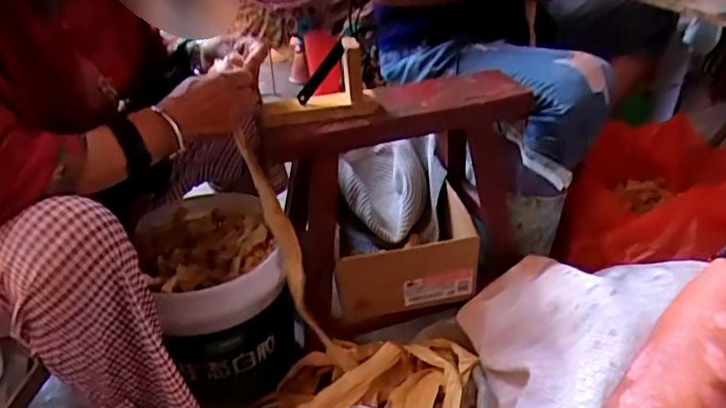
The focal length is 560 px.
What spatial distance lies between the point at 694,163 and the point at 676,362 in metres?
1.027

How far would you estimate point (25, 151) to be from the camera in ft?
1.843

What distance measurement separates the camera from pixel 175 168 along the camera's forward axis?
0.902m

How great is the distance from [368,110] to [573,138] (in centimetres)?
36.6

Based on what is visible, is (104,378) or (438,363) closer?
(104,378)

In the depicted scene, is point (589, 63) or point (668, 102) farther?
point (668, 102)

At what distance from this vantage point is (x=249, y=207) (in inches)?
35.84

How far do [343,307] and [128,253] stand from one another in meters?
0.366

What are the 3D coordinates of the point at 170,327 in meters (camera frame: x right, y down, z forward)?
(-0.250, 0.160, 0.732)

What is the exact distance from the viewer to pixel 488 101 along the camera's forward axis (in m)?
0.812

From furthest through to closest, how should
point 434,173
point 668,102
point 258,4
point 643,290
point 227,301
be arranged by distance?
point 668,102, point 258,4, point 434,173, point 227,301, point 643,290

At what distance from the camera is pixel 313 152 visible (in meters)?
0.759

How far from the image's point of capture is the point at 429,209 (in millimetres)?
986

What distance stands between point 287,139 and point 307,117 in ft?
0.134

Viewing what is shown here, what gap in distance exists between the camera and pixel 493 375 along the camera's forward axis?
79.7cm

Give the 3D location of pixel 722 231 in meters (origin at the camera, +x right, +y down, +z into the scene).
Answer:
(0.575, 0.044, 0.900)

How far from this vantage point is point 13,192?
1.850 ft

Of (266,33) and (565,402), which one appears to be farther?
(266,33)

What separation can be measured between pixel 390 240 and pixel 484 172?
0.200 m

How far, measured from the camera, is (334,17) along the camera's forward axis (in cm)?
157.2

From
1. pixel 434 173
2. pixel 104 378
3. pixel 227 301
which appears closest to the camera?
pixel 104 378

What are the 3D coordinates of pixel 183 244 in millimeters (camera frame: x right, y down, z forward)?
(-262, 60, 822)

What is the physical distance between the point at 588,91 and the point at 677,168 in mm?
377
